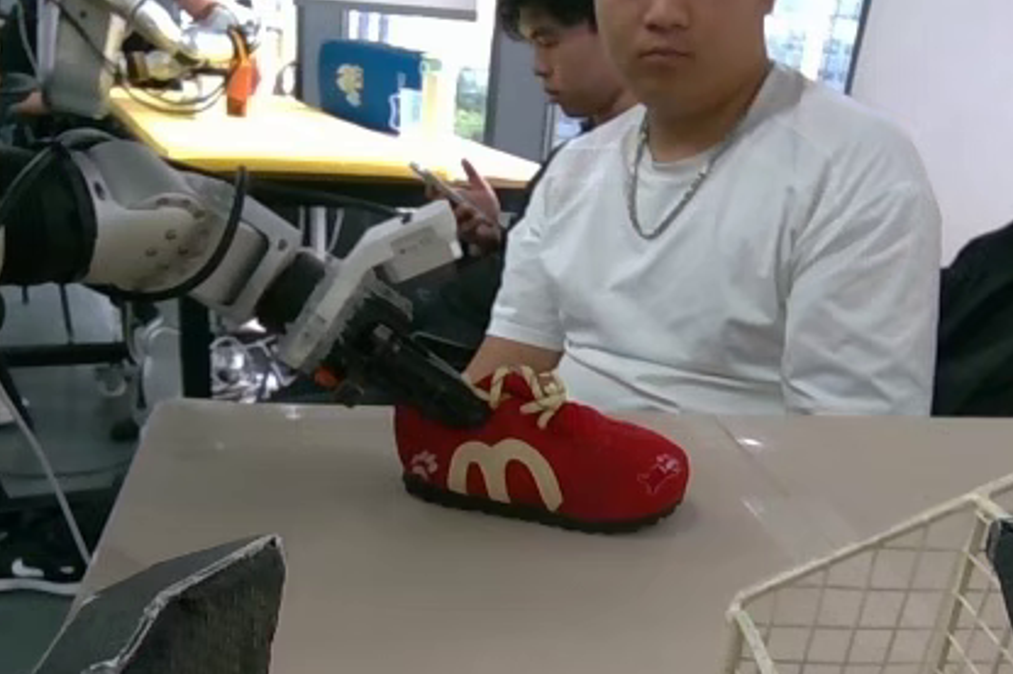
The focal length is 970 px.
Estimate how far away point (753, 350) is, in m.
0.87
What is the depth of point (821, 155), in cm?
83.7
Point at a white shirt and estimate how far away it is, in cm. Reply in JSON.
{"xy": [784, 296], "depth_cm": 85.5}
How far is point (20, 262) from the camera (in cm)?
42.3
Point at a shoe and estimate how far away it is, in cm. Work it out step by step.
Location: (550, 460)
Edge pixels: (397, 420), (687, 475)
Apparent size = √((687 − 397)² + (475 − 420)²) = 295 px
Physical size ≈ 15.5 cm
Depth = focal length × physical size ÷ apparent size = 970 × 15.5 ÷ 295 = 51.0 cm
